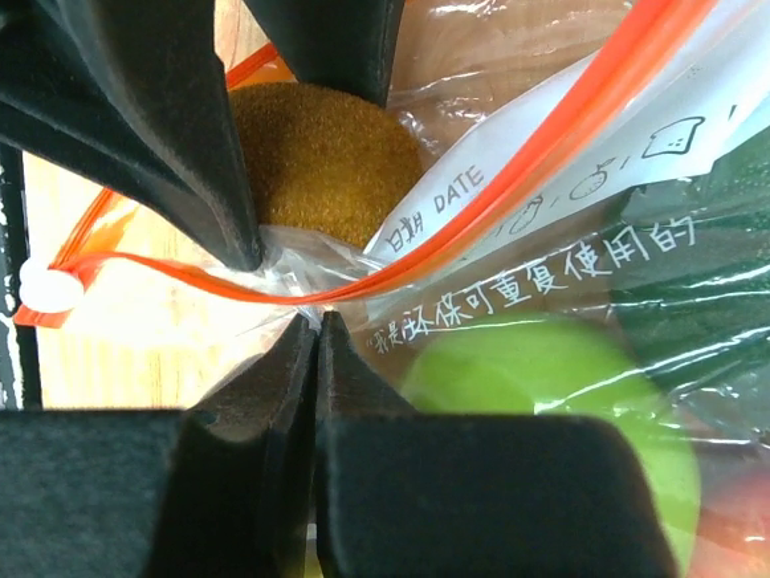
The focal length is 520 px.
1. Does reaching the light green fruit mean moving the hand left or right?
right
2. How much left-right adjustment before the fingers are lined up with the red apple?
right 12.0 centimetres
